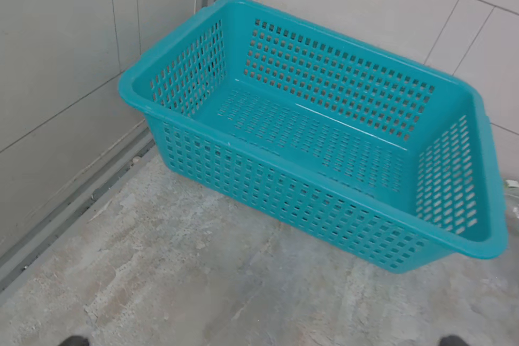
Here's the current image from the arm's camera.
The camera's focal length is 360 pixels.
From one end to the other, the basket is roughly 0.34 metres.
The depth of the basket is 0.48 metres.
